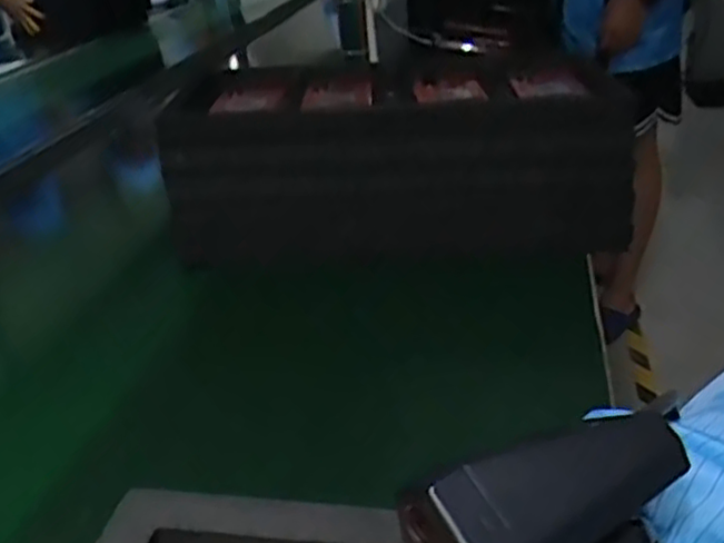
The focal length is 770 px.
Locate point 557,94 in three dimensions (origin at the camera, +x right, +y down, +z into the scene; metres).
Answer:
(0.223, -0.202, 0.879)

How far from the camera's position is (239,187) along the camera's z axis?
786mm

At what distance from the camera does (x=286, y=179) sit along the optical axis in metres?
0.762

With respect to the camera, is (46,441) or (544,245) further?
(46,441)

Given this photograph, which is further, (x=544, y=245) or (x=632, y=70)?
(x=632, y=70)

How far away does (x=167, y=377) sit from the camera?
0.897 meters

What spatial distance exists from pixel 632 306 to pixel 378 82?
131.7 cm

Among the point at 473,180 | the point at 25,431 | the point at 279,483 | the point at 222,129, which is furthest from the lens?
the point at 25,431

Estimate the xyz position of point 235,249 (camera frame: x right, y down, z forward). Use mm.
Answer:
(-134, -23, 813)

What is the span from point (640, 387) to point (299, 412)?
1.183 m

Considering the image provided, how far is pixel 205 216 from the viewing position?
2.663 ft

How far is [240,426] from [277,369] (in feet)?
0.303

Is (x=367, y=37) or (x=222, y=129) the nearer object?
(x=222, y=129)

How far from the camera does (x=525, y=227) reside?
0.698 meters

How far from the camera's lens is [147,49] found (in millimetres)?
2366

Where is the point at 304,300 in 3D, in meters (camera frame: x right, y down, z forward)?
(-0.060, 0.031, 0.802)

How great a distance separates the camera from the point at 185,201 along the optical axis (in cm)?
81.0

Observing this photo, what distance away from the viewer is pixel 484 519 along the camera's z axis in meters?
0.167

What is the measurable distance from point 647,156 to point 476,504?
5.495 ft

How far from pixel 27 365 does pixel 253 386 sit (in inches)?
47.11

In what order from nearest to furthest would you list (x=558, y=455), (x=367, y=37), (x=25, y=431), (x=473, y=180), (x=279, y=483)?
(x=558, y=455)
(x=473, y=180)
(x=279, y=483)
(x=367, y=37)
(x=25, y=431)

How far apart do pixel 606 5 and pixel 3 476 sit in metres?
1.716

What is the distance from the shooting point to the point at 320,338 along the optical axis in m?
0.811
